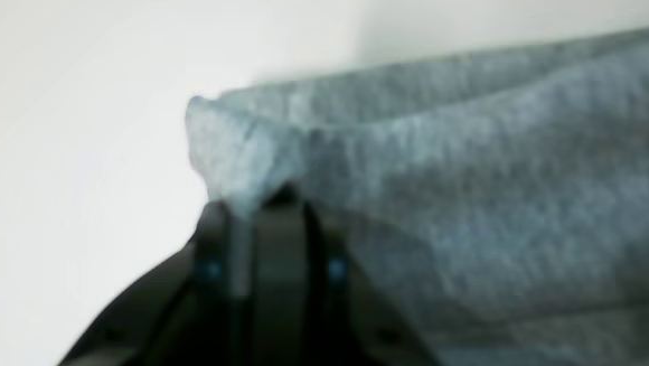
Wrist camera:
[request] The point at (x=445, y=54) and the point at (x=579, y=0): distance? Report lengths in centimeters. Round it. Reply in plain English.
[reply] They're about 3 cm apart.
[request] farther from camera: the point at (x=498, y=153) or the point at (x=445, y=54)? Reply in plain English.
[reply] I think the point at (x=445, y=54).
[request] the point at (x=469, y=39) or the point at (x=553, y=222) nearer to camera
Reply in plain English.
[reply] The closer one is the point at (x=553, y=222).
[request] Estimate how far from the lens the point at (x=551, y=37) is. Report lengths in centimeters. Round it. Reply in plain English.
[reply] Around 16 cm.
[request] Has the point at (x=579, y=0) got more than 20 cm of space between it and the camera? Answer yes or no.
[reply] no
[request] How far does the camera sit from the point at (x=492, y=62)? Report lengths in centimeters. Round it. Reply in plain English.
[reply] Depth: 16 cm.
